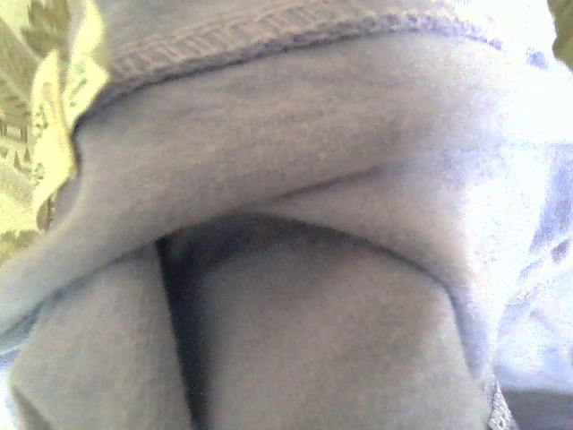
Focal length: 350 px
Estimate the true distance between the spot at pixel (6, 184) and the spot at pixel (46, 15). Report lengths in inches. 4.5
I want to know how far the spot at pixel (47, 20) is from the camera. Report lengths in inches. 6.5
I want to know how far the spot at pixel (4, 121) is from the spot at pixel (31, 225). Report lengths in inches. 3.7
which of the spot at pixel (4, 121) and the spot at pixel (6, 184) does the camera see from farther away spot at pixel (6, 184)
Estimate the camera's range to the spot at pixel (46, 15). Report lengths in inches. 6.5
